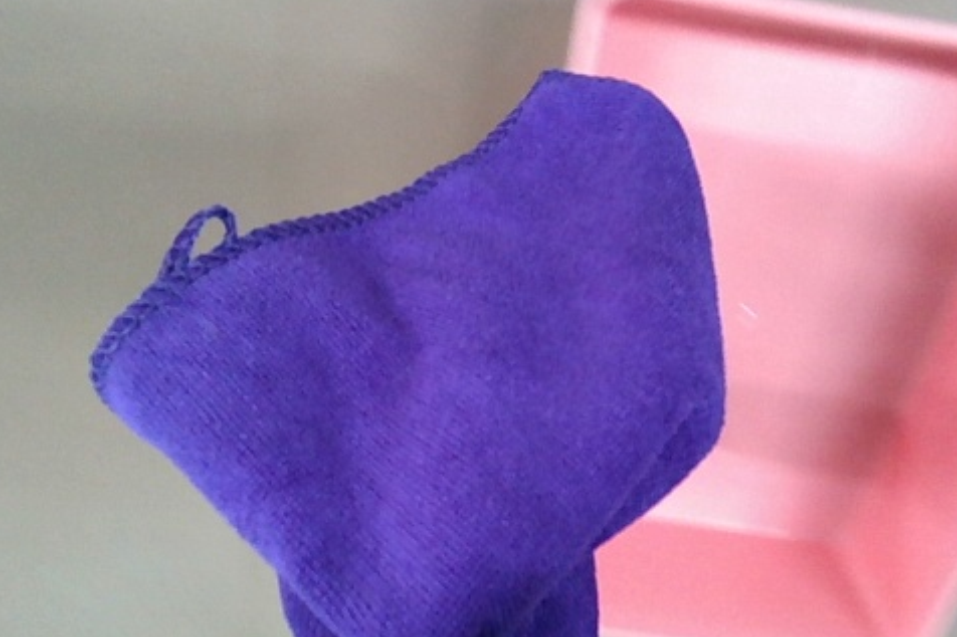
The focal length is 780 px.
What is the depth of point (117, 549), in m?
0.55
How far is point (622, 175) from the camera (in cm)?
16.3
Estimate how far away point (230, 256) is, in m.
0.16
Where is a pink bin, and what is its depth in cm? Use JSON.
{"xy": [925, 187], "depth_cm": 39.8}
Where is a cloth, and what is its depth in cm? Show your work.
Position in the image: (429, 388)
Endpoints: (238, 529), (718, 335)
Size in the image = √((718 − 238)² + (529 − 335)²) = 518 px
True size ≈ 10.1 cm
Depth = focal length × true size ÷ size in the image = 780 × 10.1 ÷ 518 = 15.2 cm
